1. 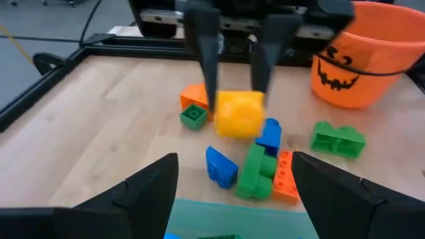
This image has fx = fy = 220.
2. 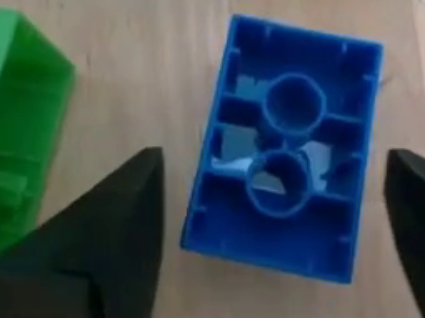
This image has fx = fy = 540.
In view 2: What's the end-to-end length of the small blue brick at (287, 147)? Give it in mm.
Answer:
Estimated 46 mm.
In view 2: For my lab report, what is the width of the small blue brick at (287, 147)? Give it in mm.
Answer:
It measures about 30 mm.
